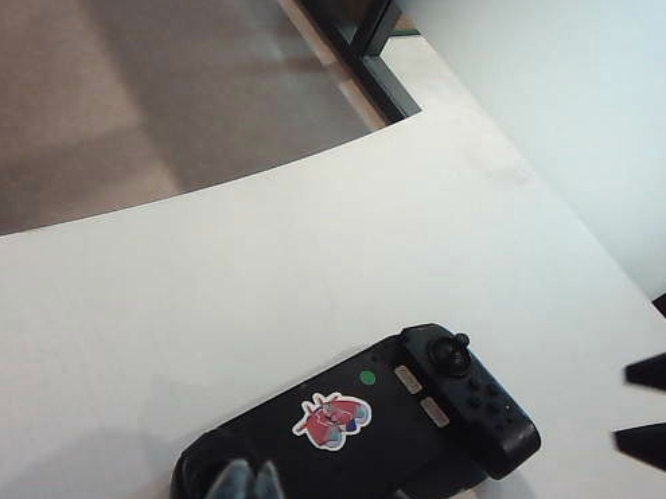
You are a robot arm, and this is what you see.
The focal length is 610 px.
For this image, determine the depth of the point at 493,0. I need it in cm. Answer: roughly 136.9cm
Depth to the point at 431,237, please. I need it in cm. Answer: roughly 51.9cm
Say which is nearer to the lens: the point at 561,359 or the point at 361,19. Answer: the point at 561,359
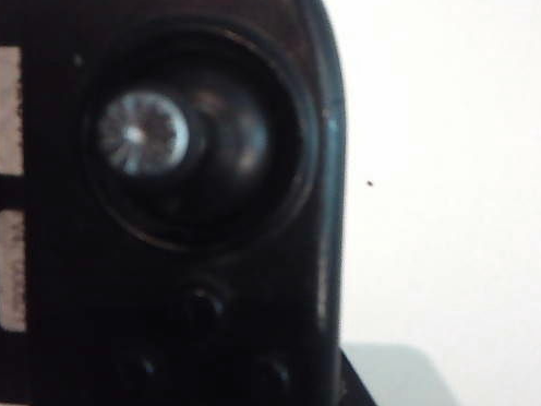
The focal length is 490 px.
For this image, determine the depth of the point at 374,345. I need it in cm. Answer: roughly 11.2cm
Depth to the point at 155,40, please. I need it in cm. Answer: roughly 6.9cm
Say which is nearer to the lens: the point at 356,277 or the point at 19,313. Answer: the point at 19,313
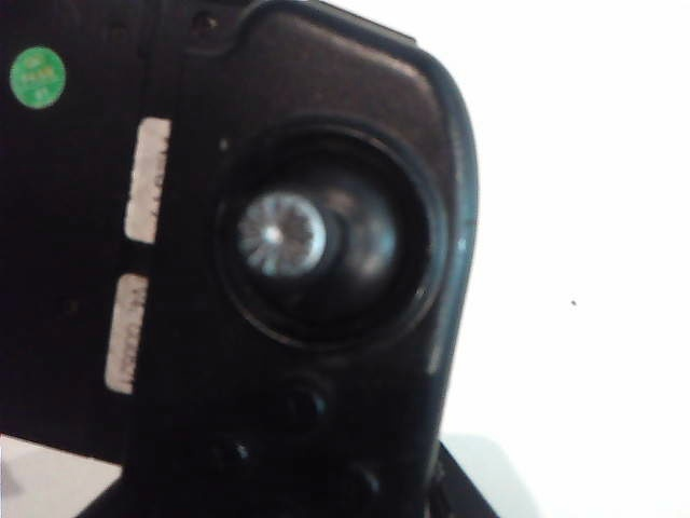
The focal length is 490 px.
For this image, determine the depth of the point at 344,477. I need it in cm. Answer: roughly 7.3cm
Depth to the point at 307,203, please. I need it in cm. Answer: roughly 6.7cm
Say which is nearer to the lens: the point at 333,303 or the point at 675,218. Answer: the point at 333,303
